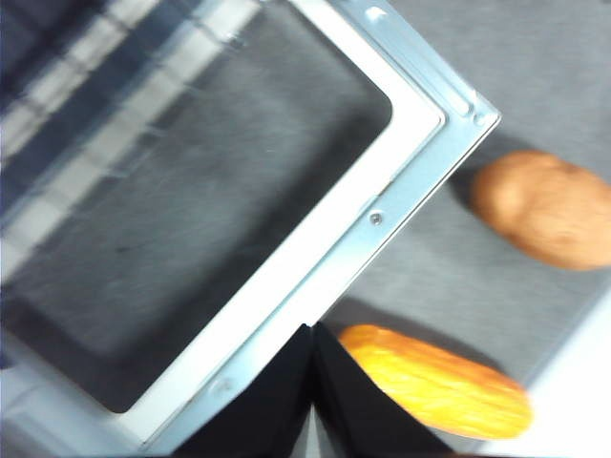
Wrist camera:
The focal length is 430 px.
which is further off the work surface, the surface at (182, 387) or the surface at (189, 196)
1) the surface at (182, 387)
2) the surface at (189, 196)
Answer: 1
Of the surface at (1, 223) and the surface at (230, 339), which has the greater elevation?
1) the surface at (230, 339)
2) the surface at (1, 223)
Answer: 1
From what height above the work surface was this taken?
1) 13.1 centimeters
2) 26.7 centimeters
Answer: 2
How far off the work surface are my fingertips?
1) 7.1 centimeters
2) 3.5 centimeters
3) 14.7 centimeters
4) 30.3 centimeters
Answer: 3
